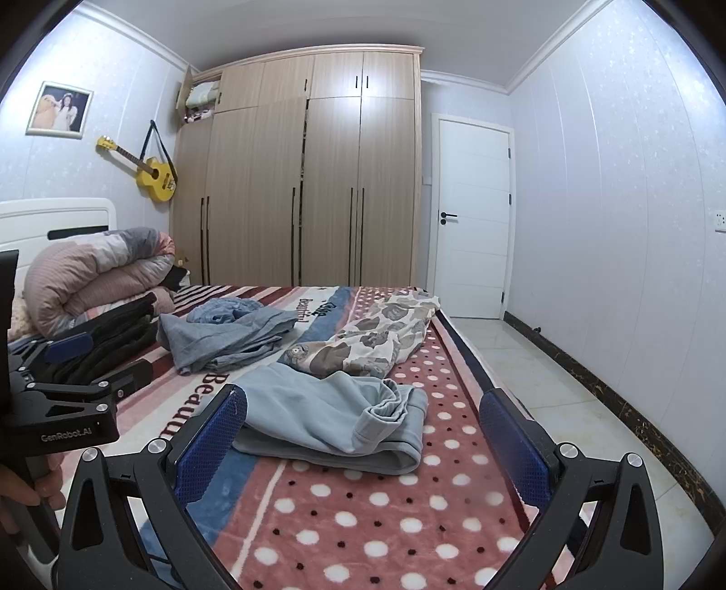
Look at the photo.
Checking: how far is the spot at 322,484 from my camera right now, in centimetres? 24.2
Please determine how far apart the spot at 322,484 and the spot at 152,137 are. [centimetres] 277.6
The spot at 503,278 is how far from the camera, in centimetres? 264.5
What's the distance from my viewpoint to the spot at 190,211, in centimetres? 202.9
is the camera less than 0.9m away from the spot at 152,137 No.
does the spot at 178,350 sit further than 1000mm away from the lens No.
